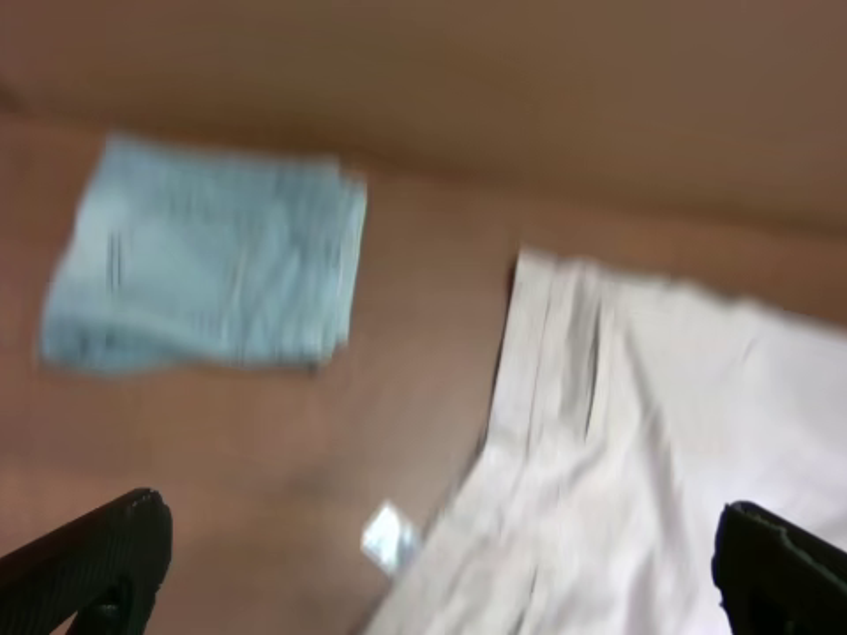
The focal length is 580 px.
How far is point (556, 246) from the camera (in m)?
0.656
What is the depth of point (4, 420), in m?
0.507
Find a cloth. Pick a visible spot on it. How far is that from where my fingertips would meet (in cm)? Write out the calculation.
Where the fingertips would meet: at (441, 522), depth ≈ 9.5 cm
Cloth: at (207, 270), depth ≈ 55.1 cm
Forward = object depth - fingertip depth = 55.1 - 9.5 = 45.6 cm
Right of the fingertips ≈ -23.1 cm
Down from the fingertips ≈ -8.0 cm
Straight-line distance = √(forward² + right² + down²) = √(45.6² + (-23.1)² + (-8.0)²) = 51.7 cm
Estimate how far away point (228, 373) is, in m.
0.551
